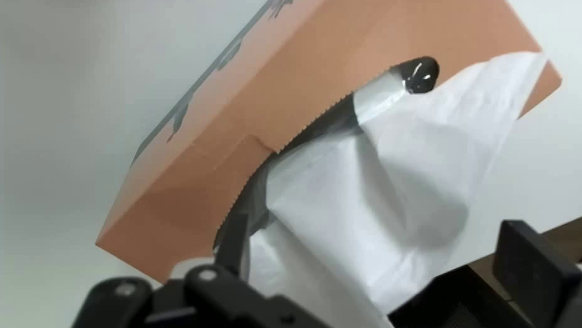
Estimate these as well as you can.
depth reading for the spot at 514,46: 217mm.
the spot at 399,207 depth estimate: 175mm.
more distant: the spot at 187,283 or the spot at 392,36: The spot at 392,36.
the spot at 392,36 / the spot at 514,46 distance: 58mm.
the spot at 216,211 observed depth: 248mm.
camera depth of the spot at 99,88: 338mm.
line length the spot at 399,207 to the spot at 216,211: 110mm.
the spot at 389,145 distance from lens: 176mm.
